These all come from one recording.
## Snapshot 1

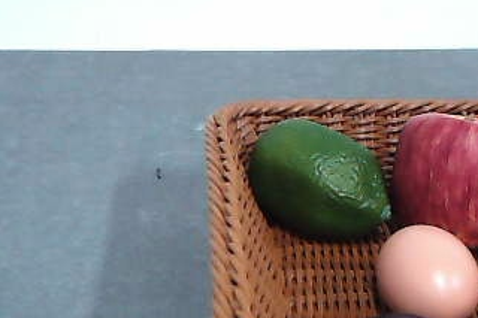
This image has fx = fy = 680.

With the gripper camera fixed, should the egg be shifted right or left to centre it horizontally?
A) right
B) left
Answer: B
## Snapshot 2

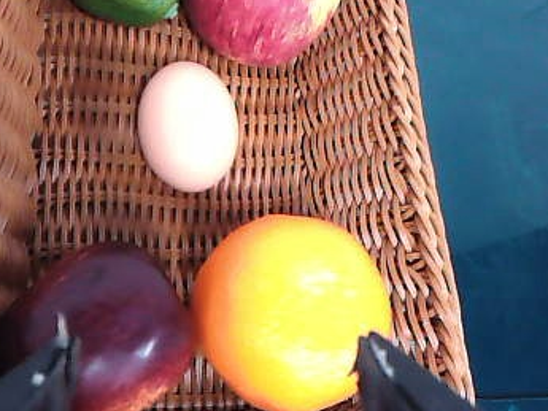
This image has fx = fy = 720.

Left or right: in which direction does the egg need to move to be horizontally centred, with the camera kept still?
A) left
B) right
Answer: B
